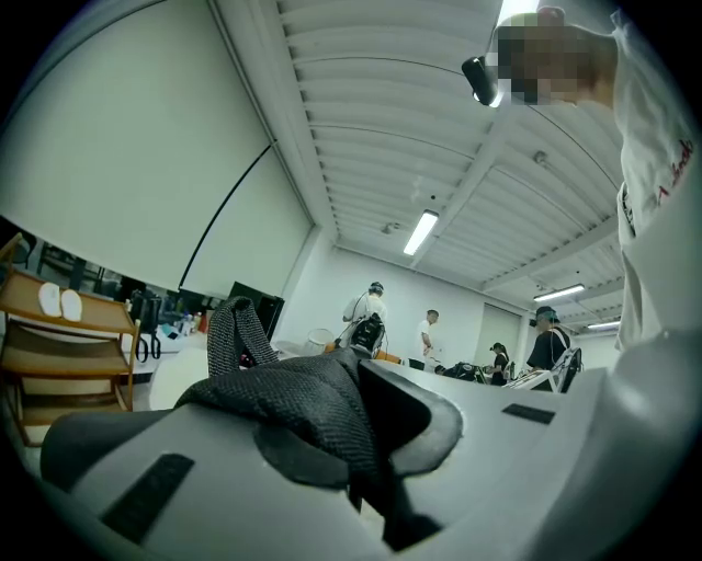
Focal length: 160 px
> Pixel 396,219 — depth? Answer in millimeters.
2705 millimeters or so.
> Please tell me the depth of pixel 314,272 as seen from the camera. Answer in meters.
3.441 meters, roughly.
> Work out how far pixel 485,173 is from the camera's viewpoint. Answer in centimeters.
The depth is 118.1 centimeters.
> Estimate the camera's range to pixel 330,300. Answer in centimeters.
372.8 centimeters or so.
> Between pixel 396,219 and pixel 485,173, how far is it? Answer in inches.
It comes to 63.5 inches.
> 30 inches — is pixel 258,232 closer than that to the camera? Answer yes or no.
No.
